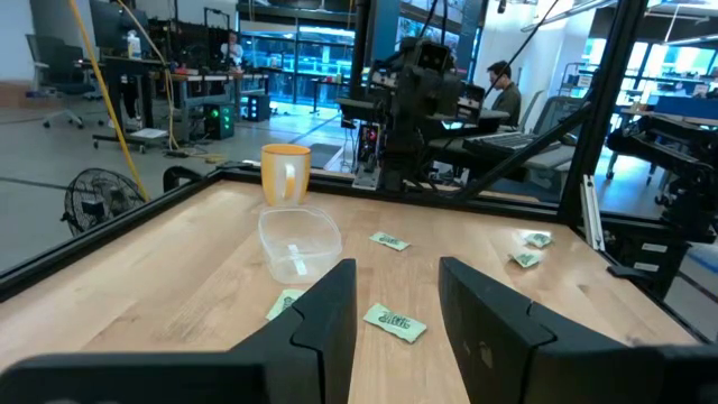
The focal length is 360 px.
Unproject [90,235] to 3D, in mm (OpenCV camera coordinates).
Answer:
(-341, 37, 452)

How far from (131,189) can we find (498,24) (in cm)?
438.5

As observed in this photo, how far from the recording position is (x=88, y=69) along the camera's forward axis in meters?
4.203

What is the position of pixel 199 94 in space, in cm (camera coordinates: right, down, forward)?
(-185.3, -125.8, 411.0)

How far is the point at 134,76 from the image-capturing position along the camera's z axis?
146.47 inches

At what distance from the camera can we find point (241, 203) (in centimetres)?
64.6

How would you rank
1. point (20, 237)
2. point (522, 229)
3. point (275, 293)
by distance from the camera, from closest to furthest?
point (275, 293) → point (522, 229) → point (20, 237)

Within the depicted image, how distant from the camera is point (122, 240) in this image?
0.475 metres

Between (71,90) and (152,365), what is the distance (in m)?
5.575

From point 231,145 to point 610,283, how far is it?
378.5cm

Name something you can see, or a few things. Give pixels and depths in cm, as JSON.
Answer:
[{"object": "table", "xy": [471, 236], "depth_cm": 61.8}, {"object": "sachet", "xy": [394, 322], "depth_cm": 37.6}]

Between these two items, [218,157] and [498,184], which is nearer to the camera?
[498,184]

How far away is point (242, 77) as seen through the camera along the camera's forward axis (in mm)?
4420

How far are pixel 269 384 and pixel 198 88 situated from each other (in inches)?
184.23

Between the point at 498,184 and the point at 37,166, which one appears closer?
the point at 498,184

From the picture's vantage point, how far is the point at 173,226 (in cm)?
53.5

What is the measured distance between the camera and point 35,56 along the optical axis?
410.2 cm

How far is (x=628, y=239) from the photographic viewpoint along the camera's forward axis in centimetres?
71.3
